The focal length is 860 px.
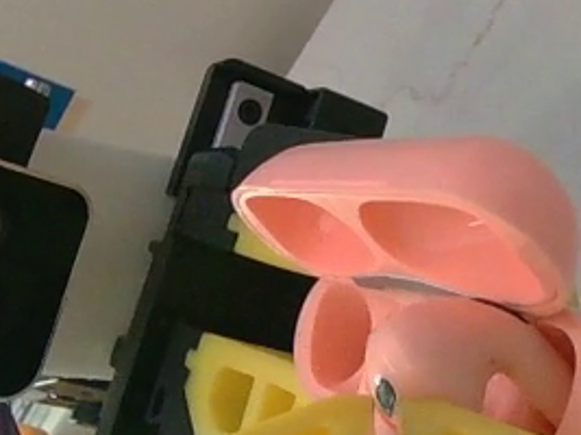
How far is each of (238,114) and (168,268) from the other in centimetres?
4.0

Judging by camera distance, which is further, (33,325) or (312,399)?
(33,325)

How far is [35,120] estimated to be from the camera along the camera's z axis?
0.563 feet

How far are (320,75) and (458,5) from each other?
0.520ft

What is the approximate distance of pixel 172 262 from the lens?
181mm

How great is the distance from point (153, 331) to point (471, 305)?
9.3cm

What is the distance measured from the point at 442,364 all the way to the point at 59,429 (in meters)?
0.794

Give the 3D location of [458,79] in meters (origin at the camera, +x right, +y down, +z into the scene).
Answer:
(0.098, -0.081, 0.488)

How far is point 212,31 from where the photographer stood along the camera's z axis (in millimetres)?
729

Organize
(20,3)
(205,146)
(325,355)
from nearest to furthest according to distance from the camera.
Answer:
(325,355), (205,146), (20,3)

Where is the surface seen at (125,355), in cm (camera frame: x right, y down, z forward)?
(-3.4, 2.8, 18.6)

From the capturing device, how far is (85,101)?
2.432 ft

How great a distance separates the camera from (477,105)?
18.34 inches

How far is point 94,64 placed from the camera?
2.374 ft

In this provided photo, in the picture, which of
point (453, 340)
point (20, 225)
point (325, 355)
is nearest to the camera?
point (453, 340)

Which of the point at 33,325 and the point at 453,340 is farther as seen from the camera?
the point at 33,325

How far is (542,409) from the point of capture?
0.100 meters

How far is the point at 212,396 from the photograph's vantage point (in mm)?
156

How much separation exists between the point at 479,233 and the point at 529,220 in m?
0.010

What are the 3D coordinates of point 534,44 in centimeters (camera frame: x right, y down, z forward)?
(13.0, -9.2, 43.8)

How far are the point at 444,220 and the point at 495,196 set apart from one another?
1.4 centimetres

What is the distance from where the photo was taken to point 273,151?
0.165 metres
